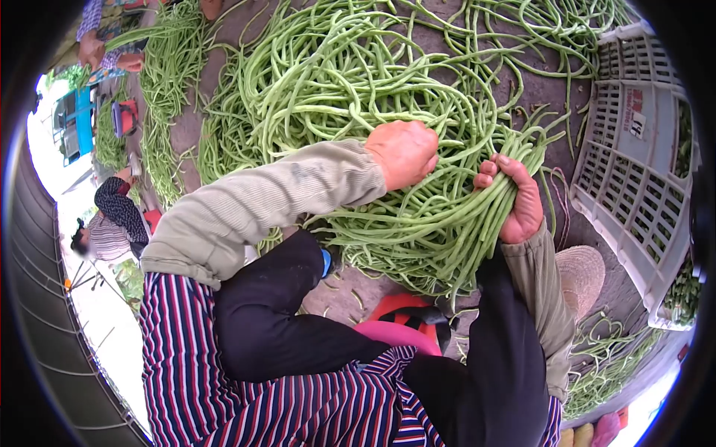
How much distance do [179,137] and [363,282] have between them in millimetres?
868

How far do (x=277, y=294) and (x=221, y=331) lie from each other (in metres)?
0.094

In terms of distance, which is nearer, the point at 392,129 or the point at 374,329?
the point at 392,129

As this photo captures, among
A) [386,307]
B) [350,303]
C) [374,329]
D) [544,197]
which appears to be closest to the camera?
[544,197]

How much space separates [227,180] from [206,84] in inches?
24.77

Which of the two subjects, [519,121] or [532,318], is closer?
[532,318]

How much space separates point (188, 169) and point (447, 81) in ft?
3.013

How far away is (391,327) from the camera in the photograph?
45.6 cm

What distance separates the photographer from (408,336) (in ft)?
1.466

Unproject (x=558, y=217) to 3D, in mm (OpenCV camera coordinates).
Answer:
(427, -17, 353)

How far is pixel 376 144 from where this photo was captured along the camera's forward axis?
245 mm

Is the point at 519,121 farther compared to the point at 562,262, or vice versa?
the point at 562,262

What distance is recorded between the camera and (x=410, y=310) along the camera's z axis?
520 mm

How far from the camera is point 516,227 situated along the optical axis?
0.229 m

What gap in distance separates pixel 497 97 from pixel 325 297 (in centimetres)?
73.4

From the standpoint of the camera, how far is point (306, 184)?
0.202m

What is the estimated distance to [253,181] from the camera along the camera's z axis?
18.9 cm

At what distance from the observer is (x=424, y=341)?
1.468 ft

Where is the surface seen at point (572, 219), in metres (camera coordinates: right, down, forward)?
(0.457, -0.013, 0.333)

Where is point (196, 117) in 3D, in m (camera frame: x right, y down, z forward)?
(-0.556, -0.365, 0.571)

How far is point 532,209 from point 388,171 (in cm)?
17.5

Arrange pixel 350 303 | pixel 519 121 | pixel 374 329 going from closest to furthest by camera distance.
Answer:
pixel 519 121, pixel 374 329, pixel 350 303

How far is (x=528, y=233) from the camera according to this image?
8.56 inches
